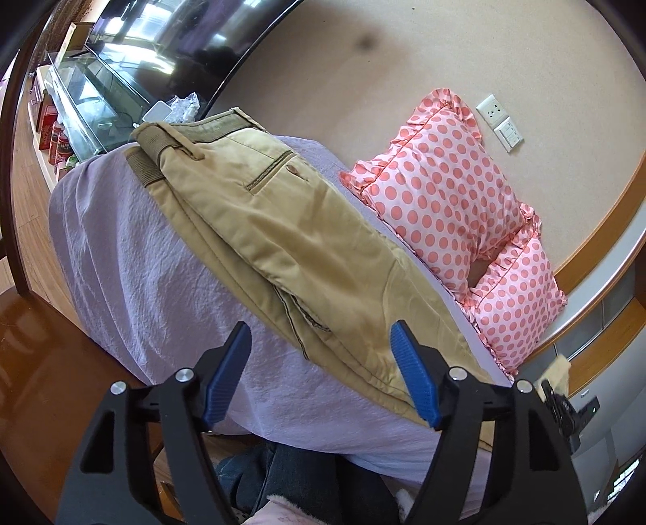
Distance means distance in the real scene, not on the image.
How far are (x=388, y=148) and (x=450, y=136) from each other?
19.2 centimetres

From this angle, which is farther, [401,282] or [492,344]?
[492,344]

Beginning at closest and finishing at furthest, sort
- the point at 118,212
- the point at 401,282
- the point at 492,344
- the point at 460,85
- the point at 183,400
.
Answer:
the point at 183,400, the point at 118,212, the point at 401,282, the point at 460,85, the point at 492,344

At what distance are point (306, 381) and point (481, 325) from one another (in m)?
0.658

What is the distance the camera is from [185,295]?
0.163 m

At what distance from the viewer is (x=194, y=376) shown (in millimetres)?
69

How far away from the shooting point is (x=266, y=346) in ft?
0.564

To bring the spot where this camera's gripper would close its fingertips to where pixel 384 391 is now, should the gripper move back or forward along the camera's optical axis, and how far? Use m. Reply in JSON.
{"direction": "forward", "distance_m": 0.032}

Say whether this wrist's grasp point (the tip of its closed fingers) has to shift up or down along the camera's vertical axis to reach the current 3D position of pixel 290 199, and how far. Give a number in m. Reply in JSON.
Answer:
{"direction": "up", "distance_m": 0.086}

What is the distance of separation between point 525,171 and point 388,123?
48.1cm

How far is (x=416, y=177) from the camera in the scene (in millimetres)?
517

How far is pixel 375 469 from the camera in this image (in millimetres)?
369

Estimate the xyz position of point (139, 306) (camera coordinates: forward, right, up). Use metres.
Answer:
(0.166, -0.155, -0.036)

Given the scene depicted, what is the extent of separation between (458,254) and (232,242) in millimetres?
594

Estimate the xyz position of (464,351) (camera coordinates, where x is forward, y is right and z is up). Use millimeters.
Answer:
(377, 258, -160)

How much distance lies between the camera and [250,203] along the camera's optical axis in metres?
0.151

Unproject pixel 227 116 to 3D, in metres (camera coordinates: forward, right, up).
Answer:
(0.224, -0.104, 0.162)

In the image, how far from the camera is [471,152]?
530 mm

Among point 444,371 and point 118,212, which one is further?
point 118,212

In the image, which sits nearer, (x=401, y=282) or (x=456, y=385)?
(x=456, y=385)

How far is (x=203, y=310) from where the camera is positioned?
0.553 ft

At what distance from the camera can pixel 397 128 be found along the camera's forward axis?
0.620 meters

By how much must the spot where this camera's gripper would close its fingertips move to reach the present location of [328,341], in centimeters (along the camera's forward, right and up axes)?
(1.6, 0.4, -1.2)

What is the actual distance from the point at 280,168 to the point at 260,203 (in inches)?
2.70

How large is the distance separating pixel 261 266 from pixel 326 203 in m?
0.119

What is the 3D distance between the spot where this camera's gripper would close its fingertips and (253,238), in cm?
6.2

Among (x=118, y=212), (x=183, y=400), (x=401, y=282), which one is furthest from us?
(x=401, y=282)
